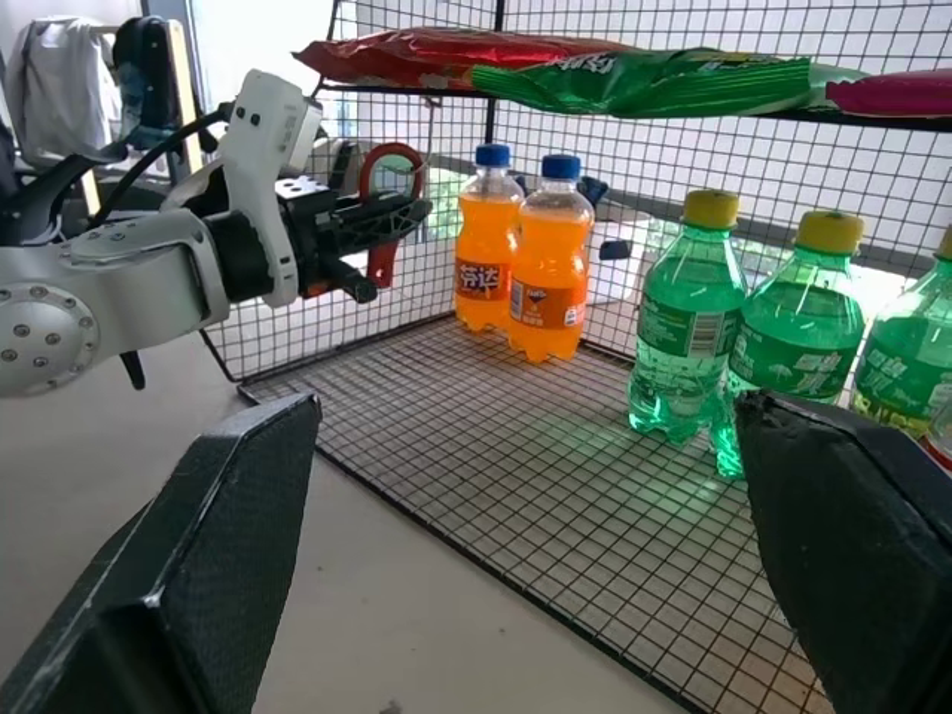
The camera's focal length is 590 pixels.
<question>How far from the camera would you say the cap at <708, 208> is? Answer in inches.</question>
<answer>12.6 in</answer>
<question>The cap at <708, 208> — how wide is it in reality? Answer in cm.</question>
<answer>2.7 cm</answer>
